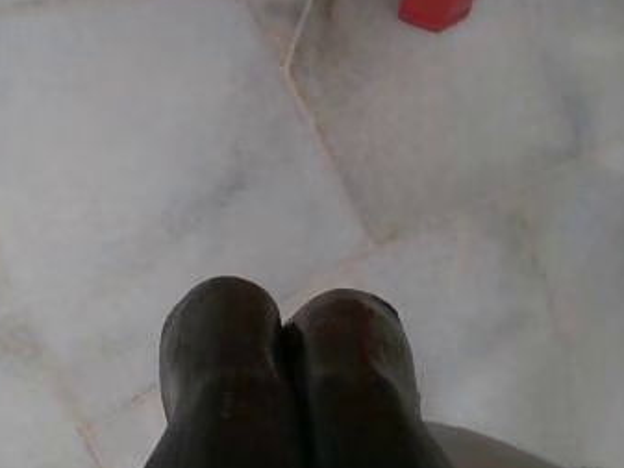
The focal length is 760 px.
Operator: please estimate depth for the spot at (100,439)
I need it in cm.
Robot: 60.8 centimeters
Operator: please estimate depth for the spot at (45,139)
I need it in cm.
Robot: 63.3 centimeters
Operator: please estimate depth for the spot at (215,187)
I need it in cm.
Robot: 64.8 centimeters
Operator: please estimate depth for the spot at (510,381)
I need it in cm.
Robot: 66.6 centimeters
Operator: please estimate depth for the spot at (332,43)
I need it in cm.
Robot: 67.7 centimeters
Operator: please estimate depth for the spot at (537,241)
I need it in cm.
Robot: 68.3 centimeters
